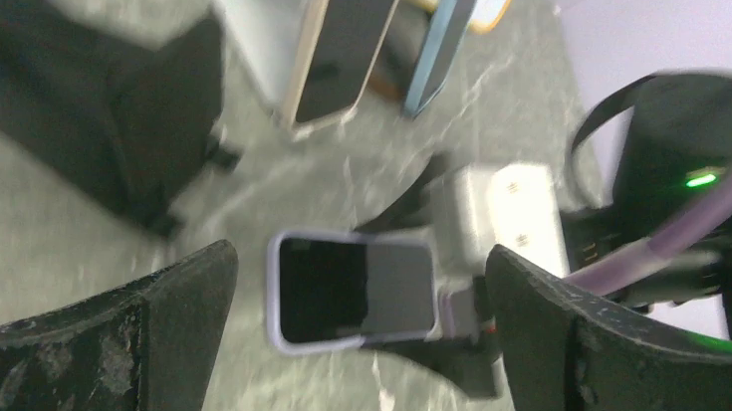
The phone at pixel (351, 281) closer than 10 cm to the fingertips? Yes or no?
No
